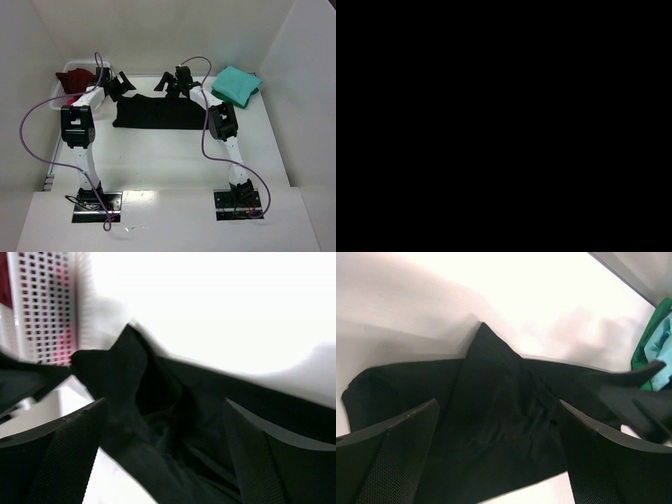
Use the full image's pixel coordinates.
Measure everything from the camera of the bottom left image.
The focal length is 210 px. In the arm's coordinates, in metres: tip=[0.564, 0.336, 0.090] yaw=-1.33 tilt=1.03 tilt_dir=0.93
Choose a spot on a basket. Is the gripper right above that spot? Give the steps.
Basket: at (47, 304)
Spot straight below the gripper: (213, 390)
Gap right in the image ≈ -0.305 m
Gap up in the image ≈ 0.112 m
Image right, in the arm's axes = (cos(yaw), sin(yaw)) = (cos(-1.33), sin(-1.33)) = (0.238, -0.971)
Image up, in the arm's axes = (-sin(yaw), cos(yaw)) = (0.971, 0.238)
Move = gap right × image right + gap up × image up = -0.305 × (0.238, -0.971) + 0.112 × (0.971, 0.238) = (0.036, 0.323) m
Target = tip + move = (0.564, 0.336) + (0.036, 0.323) = (0.600, 0.659) m
Length of the move = √(0.036² + 0.323²) = 0.325 m
Lined up (within 0.02 m)? 0.325 ≥ 0.02, so no
